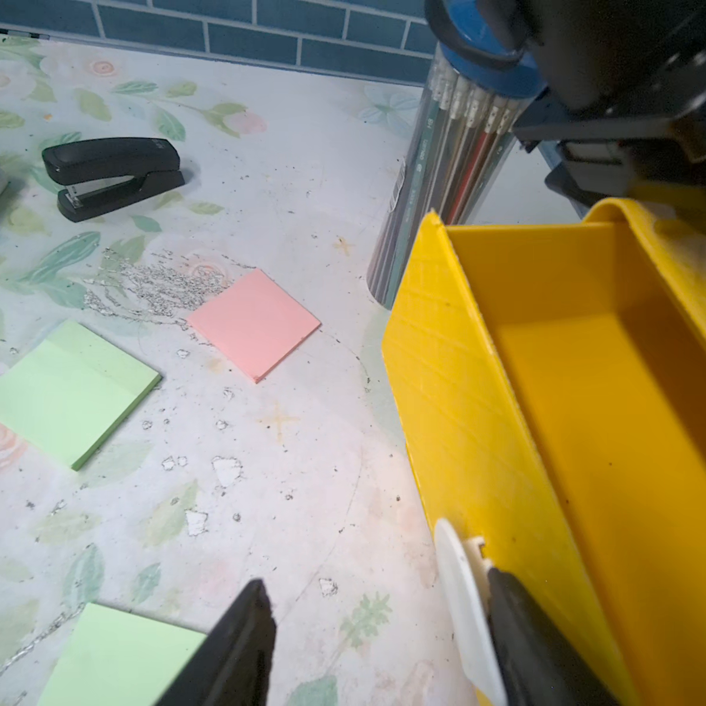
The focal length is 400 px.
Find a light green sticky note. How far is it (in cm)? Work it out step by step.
Position in the image: (71, 390)
Endpoints: (27, 354), (111, 431)
Span in pixels = sqrt((111 - 27)**2 + (431 - 354)**2) = 114 px
Physical span ~ 8.1 cm
Distance from the camera = focal length * physical span / span in pixels = 400 * 8.1 / 114 = 28.4 cm
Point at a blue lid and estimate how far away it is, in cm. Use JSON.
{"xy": [518, 82], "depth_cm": 21.2}
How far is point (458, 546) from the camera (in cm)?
11.5
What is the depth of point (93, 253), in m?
0.335
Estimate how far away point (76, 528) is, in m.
0.244
